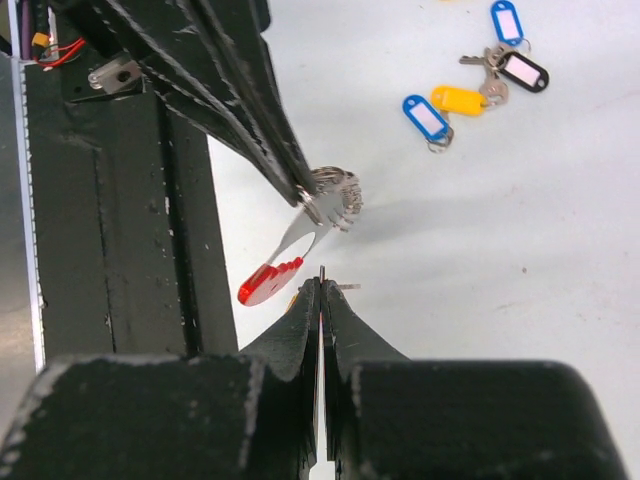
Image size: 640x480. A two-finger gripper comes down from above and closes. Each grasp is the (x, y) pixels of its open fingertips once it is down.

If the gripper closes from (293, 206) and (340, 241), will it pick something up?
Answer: Yes

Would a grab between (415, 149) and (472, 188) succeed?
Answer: No

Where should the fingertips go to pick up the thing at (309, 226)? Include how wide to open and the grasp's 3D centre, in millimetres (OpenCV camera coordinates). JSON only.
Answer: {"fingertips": [[276, 212], [334, 261]], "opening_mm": 36, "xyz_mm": [-9, -3, 184]}

